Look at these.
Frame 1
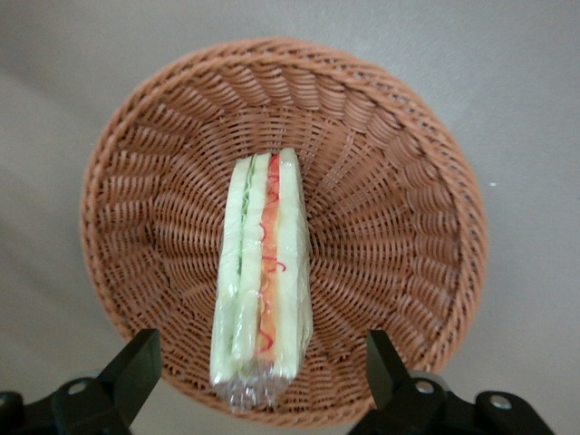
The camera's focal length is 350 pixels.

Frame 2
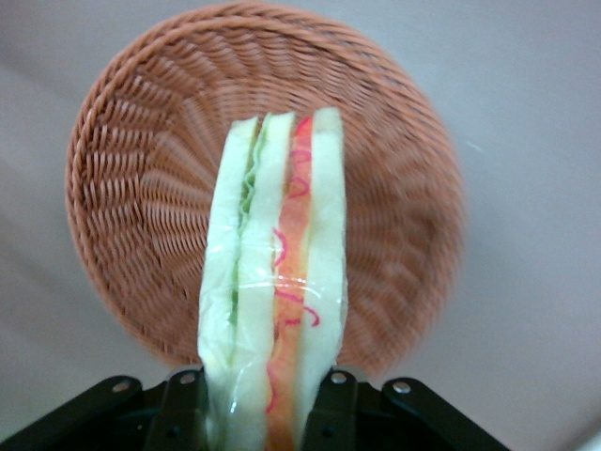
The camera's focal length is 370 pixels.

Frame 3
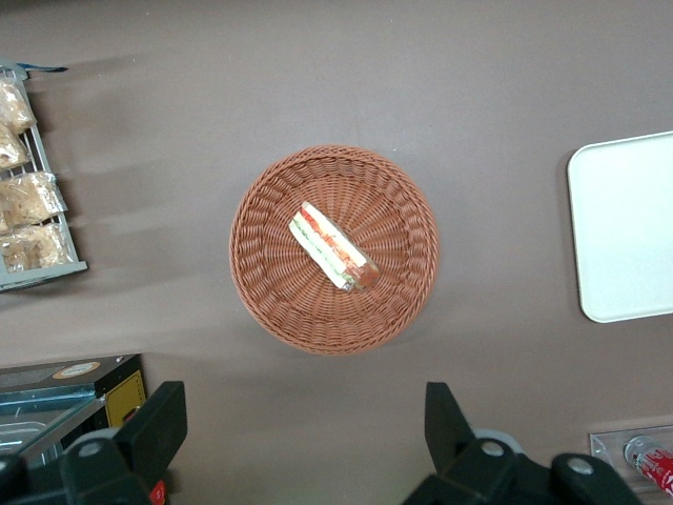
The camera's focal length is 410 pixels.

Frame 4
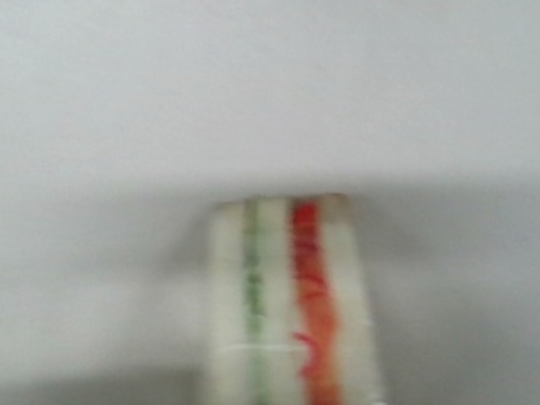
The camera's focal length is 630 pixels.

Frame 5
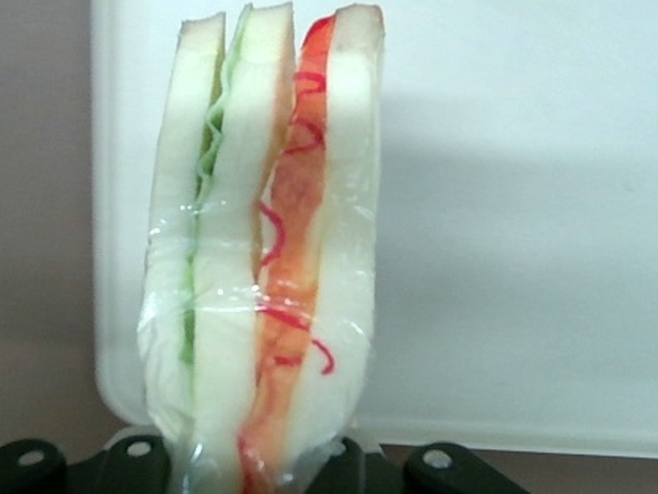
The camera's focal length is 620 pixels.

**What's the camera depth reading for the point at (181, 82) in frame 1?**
22.5 cm or so.

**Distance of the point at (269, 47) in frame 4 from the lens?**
It's roughly 22.6 cm from the lens.

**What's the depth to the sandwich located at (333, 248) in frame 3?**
About 51.9 cm.

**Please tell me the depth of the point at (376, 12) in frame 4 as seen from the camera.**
Estimated at 22.7 cm.

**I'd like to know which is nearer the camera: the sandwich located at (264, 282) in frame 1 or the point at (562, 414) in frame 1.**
The sandwich located at (264, 282) in frame 1 is nearer the lens.

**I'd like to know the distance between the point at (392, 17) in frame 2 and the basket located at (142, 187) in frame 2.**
I get 23.8 cm.

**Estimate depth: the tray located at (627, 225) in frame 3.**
It's about 59.8 cm away.

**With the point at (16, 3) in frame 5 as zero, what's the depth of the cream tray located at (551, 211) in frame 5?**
4.7 cm farther.

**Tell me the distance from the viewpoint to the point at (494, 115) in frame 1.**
Its depth is about 24.9 cm.

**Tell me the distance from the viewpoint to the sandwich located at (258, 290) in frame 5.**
That's 11.8 cm.

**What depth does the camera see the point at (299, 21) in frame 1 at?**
Roughly 25.1 cm from the viewpoint.

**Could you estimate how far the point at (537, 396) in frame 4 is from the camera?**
Its depth is about 25.7 cm.

